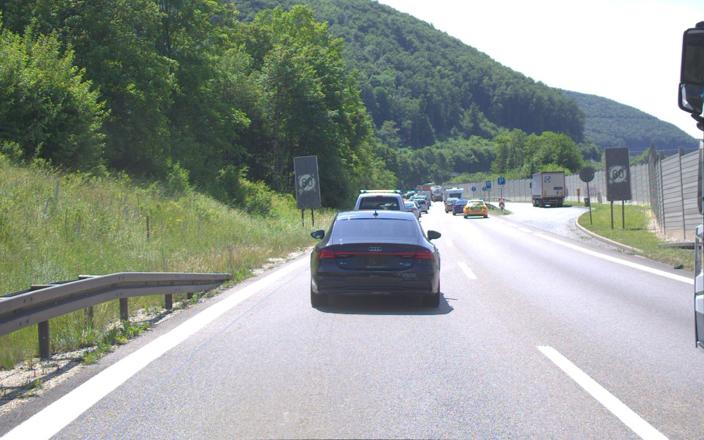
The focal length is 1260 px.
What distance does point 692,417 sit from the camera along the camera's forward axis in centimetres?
910

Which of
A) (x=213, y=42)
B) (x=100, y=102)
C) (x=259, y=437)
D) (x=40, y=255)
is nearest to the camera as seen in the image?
(x=259, y=437)

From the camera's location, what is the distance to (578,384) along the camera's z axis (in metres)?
10.7

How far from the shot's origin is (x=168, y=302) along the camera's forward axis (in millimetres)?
19151

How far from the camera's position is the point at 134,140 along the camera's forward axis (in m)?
50.6

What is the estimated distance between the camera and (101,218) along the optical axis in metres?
29.4

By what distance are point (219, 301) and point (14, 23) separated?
3058 cm

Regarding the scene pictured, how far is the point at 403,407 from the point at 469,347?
4045mm

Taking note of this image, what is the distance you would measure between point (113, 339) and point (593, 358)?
16.7 ft

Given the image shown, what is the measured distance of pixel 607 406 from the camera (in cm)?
957

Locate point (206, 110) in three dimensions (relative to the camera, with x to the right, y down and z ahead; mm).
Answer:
(-7226, -5286, 63354)

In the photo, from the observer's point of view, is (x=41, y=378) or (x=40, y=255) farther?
(x=40, y=255)

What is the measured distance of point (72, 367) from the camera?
38.2 feet

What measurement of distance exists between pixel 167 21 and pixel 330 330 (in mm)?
40276

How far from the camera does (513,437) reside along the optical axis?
27.2 ft

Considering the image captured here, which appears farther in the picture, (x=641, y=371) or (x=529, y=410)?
(x=641, y=371)

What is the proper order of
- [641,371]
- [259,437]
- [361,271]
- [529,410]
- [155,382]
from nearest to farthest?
[259,437], [529,410], [155,382], [641,371], [361,271]

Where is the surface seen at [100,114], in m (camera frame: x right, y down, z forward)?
(-8.81, -3.54, 44.44)

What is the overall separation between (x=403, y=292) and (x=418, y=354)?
4.30 meters

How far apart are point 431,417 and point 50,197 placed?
2244cm

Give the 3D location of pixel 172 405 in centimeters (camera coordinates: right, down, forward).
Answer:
(-134, 142, 949)

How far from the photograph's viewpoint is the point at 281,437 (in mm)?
8320

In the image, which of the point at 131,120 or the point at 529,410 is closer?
the point at 529,410
